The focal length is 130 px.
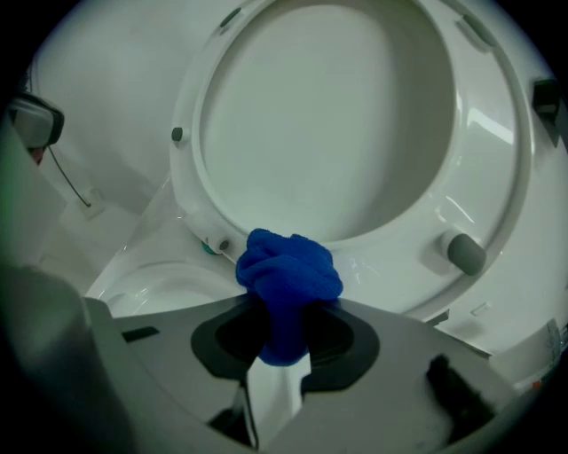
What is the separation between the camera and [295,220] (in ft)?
0.419

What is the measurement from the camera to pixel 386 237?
0.087m

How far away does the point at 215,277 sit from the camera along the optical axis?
0.453 feet

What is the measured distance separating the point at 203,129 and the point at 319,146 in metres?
0.153

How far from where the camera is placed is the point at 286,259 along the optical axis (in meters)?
0.090

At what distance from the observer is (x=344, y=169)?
9.3 centimetres

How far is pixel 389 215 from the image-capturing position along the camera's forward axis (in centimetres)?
8.4

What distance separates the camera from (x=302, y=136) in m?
0.101

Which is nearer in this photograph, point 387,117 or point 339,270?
point 387,117

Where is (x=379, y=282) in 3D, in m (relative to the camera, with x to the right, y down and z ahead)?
(0.081, 0.049, 0.097)

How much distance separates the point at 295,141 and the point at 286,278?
0.359ft

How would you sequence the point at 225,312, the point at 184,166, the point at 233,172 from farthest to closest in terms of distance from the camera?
the point at 184,166 > the point at 233,172 > the point at 225,312

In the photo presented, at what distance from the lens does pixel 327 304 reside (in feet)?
0.250

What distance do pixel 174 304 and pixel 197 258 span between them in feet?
0.556

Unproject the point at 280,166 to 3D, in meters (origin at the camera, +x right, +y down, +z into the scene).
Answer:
(-0.005, -0.055, 0.118)

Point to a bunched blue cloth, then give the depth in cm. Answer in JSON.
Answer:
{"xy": [288, 276], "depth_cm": 8.2}

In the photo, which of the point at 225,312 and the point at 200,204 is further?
the point at 200,204

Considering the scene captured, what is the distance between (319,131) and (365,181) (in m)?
0.053
